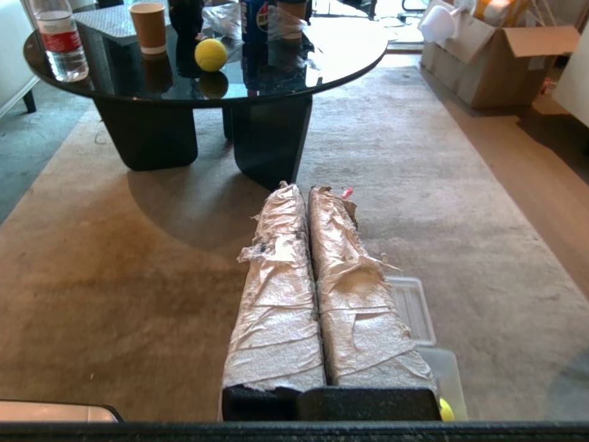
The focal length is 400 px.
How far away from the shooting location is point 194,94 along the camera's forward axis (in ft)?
2.488

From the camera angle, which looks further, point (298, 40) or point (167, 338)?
point (298, 40)

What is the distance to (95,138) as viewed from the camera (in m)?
1.444

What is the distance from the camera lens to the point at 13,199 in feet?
3.814

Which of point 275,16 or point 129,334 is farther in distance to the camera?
point 275,16

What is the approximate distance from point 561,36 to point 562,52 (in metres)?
0.094

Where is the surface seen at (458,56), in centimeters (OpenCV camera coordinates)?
(69.1, -69.7, 171.1)

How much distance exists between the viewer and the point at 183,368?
0.798 metres

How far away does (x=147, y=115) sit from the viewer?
1.153 metres

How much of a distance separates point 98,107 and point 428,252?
3.371 feet

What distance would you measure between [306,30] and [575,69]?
42.23 inches

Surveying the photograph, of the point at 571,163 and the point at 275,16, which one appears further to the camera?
the point at 571,163

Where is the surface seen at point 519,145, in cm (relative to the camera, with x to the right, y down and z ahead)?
(85.3, -28.9, 155.0)

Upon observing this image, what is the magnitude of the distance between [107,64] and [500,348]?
107.8cm

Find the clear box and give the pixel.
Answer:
[450,374]

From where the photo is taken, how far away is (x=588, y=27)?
4.699ft

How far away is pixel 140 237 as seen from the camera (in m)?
1.070

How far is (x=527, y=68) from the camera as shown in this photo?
1.672 m
